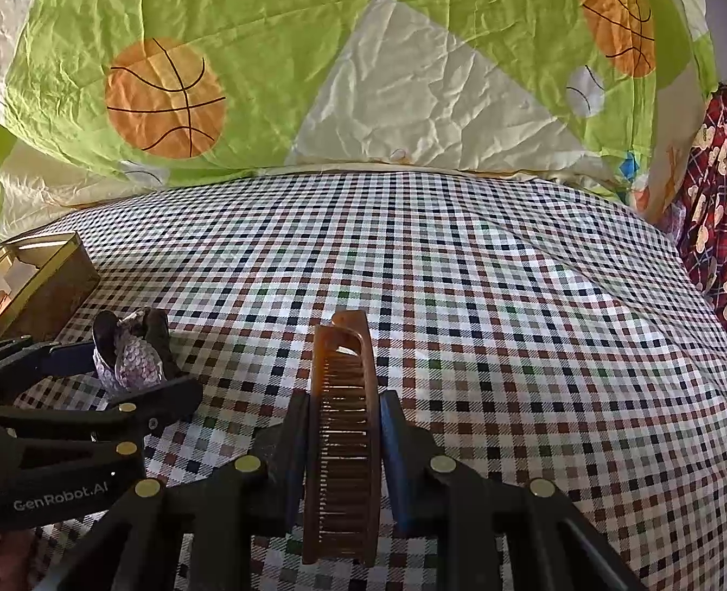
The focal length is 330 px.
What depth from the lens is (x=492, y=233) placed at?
267mm

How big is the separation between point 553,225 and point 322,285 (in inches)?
9.02

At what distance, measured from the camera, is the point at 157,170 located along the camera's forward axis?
1.112 feet

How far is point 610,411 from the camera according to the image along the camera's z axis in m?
0.141

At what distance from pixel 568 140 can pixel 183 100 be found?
1.456ft

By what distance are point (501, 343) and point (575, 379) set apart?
0.052 m

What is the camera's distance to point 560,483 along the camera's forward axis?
0.116m

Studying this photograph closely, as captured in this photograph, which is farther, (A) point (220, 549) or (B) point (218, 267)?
(B) point (218, 267)

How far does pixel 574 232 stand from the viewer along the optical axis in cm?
27.6

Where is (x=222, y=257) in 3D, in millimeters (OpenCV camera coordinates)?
(-113, -32, 251)

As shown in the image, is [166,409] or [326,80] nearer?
[166,409]

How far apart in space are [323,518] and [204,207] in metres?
0.328

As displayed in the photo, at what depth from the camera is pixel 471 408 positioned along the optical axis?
15.0cm

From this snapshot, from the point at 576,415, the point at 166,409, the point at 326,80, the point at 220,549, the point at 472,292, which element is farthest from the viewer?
the point at 326,80

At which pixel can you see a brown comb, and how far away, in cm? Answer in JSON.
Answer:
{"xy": [343, 429], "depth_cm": 10.4}

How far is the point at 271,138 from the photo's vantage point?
32.4cm

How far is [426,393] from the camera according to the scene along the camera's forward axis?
15.8 centimetres

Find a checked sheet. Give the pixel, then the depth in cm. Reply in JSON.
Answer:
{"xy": [499, 320], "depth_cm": 19.6}

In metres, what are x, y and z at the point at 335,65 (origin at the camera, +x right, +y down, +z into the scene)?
(-0.024, -0.231, 0.276)
